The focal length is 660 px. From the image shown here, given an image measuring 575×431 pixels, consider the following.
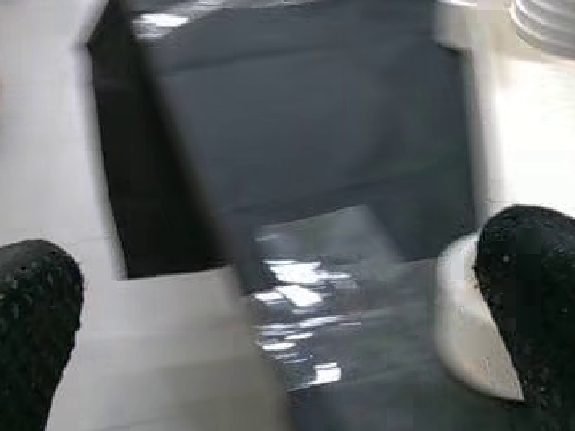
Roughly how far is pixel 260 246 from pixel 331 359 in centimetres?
7.4

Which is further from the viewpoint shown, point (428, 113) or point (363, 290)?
point (428, 113)

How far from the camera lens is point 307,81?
44.5 centimetres

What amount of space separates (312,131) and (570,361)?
1.038ft

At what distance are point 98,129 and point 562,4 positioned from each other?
72.6cm

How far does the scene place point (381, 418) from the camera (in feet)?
0.749

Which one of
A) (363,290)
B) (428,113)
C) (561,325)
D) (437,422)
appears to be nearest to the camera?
(561,325)

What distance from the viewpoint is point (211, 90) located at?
1.445ft

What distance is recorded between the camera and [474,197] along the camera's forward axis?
1.076 ft

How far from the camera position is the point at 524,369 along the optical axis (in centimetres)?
9.1

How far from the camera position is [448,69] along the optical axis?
0.447 metres

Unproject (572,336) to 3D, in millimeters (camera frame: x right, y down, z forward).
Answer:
(34, 14, 80)

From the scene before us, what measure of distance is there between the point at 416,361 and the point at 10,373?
0.195 m

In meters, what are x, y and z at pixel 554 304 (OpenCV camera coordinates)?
(0.033, 0.011, 0.083)

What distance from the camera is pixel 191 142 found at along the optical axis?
387 mm

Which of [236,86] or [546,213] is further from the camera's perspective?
[236,86]

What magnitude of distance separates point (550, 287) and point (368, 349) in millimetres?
174

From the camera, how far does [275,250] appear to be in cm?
30.4

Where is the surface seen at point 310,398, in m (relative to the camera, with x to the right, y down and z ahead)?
(0.008, 0.065, 0.237)

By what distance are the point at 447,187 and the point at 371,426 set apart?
0.488 ft

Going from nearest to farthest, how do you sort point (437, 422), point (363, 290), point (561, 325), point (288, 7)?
point (561, 325), point (437, 422), point (363, 290), point (288, 7)

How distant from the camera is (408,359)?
24.9 centimetres

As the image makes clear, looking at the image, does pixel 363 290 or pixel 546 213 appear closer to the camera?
pixel 546 213
